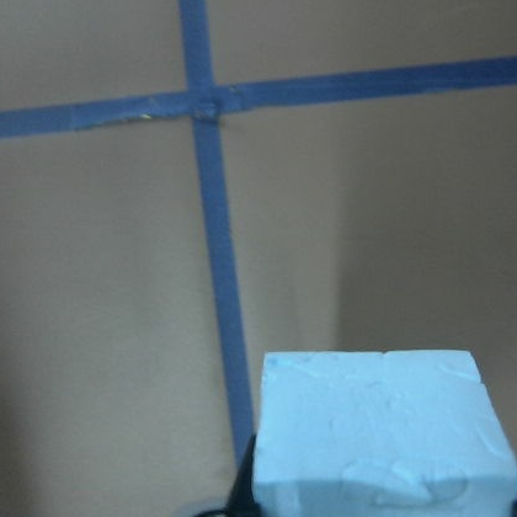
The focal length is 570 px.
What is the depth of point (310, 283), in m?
0.21
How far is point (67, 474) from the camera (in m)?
0.23
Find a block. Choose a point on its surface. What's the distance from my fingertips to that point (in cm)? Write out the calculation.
Where the fingertips would meet: at (372, 463), depth ≈ 16.0 cm
Block: at (383, 453), depth ≈ 12.1 cm
Forward = object depth - fingertip depth = 12.1 - 16.0 = -3.9 cm
Right of the fingertips ≈ 0.0 cm
Down from the fingertips ≈ -1.6 cm
Total distance = √(forward² + right² + down²) = √((-3.9)² + 0.0² + (-1.6)²) = 4.2 cm
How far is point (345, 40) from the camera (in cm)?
20.1
